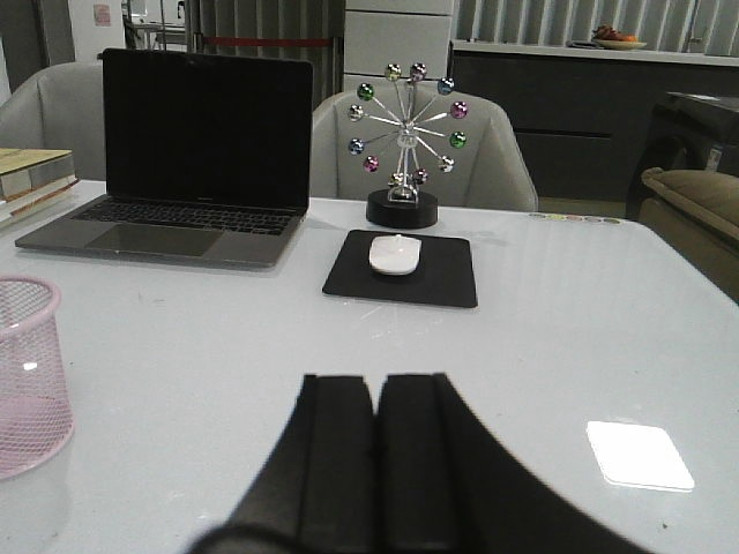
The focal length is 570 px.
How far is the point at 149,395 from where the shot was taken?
0.426 meters

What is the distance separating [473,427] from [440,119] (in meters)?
0.975

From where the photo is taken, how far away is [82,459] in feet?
1.192

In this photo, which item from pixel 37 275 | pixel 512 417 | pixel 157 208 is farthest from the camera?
pixel 157 208

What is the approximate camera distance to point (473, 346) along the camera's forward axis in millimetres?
510

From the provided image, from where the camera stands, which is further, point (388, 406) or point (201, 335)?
point (201, 335)

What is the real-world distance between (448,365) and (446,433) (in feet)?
1.294

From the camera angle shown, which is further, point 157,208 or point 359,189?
point 359,189

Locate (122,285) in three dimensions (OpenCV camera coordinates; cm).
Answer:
(-25.1, 2.3, 59.1)

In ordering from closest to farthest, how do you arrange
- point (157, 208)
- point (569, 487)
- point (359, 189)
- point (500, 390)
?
1. point (569, 487)
2. point (500, 390)
3. point (157, 208)
4. point (359, 189)

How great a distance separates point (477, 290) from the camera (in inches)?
24.44

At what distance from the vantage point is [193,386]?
439 millimetres

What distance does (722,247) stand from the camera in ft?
4.088

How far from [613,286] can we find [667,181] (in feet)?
3.403

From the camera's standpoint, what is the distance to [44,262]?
633 mm

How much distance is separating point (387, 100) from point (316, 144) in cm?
16.6

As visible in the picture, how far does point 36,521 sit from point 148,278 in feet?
1.049

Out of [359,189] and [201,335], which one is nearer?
[201,335]

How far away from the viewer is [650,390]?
461 millimetres

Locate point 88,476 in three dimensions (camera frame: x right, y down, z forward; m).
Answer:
(-0.170, 0.130, 0.351)

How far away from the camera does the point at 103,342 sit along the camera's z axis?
490mm

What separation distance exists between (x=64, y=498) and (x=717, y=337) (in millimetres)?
557

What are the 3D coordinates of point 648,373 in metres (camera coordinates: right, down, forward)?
(0.238, 0.093, 0.484)
